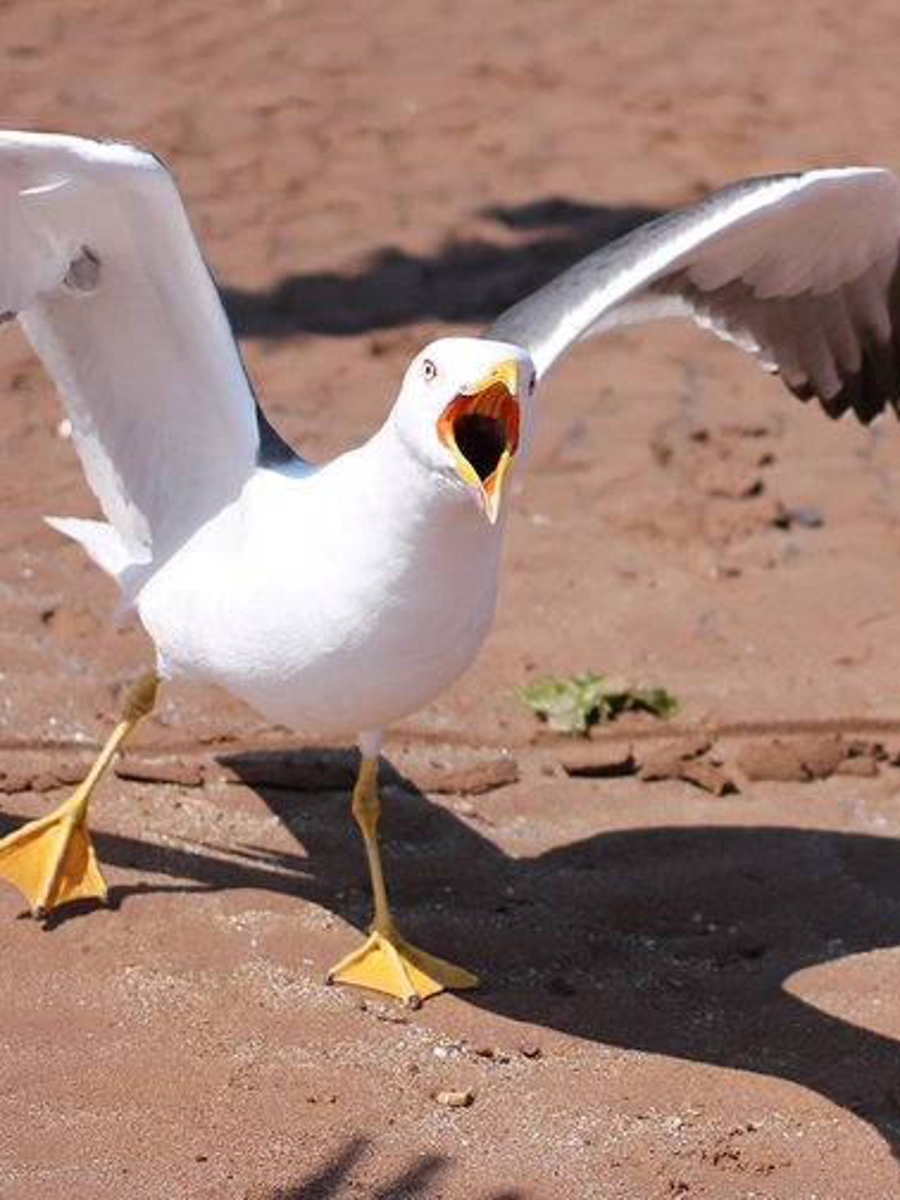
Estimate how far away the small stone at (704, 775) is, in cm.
482.4
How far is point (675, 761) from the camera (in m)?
4.887
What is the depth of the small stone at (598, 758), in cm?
483.6
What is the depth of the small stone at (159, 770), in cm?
458.2
